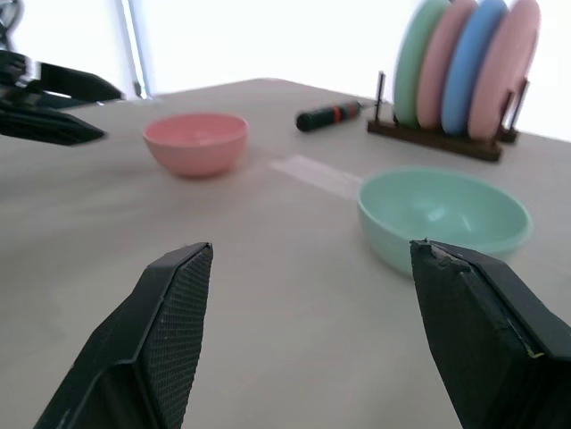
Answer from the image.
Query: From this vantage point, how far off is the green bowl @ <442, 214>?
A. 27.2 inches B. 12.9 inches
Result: B
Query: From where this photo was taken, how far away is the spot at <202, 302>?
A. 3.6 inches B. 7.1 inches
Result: A
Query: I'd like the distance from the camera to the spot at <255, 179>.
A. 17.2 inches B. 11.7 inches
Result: A
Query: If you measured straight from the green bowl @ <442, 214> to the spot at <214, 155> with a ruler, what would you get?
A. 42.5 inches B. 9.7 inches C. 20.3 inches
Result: B
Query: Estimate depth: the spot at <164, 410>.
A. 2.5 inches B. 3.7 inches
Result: A
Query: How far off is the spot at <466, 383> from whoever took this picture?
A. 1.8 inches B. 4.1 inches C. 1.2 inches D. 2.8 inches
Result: D
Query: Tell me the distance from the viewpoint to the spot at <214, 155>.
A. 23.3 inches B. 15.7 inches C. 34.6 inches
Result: B
